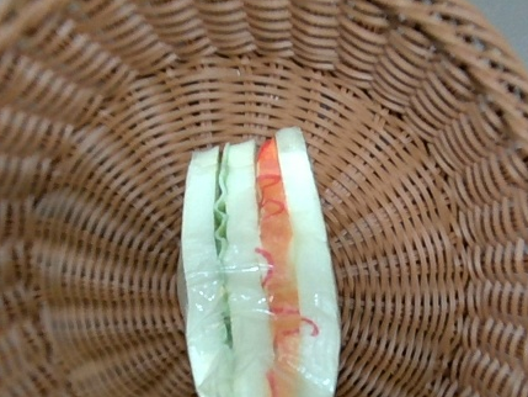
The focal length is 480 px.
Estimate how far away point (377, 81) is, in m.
0.208
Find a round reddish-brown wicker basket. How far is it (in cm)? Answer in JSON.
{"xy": [458, 212], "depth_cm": 22.7}
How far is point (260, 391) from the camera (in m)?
0.138
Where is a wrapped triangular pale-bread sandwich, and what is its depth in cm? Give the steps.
Pixel: (259, 337)
Edges: (188, 350), (340, 337)
Size in the image = sqrt((340 - 188)^2 + (350 - 337)^2) = 153 px
Real size ≈ 4.7 cm
Depth = focal length * real size / size in the image = 480 * 4.7 / 153 = 14.7 cm
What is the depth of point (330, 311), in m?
0.152
